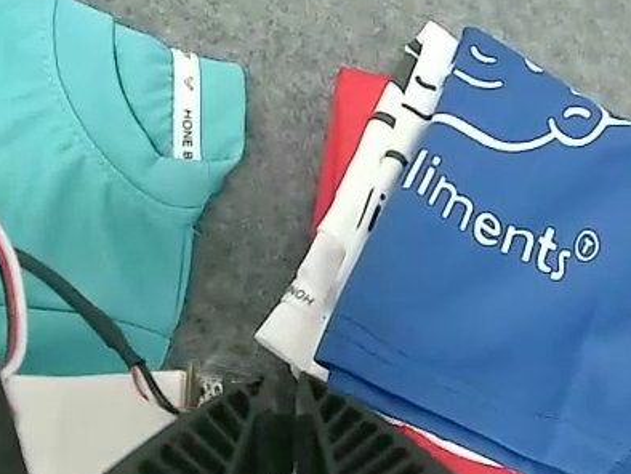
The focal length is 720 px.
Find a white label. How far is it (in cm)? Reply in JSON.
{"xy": [184, 63], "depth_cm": 28.9}
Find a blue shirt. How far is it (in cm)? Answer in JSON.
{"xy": [550, 250], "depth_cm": 29.2}
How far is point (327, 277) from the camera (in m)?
0.28
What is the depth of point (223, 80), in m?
0.30
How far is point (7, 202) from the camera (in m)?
0.26
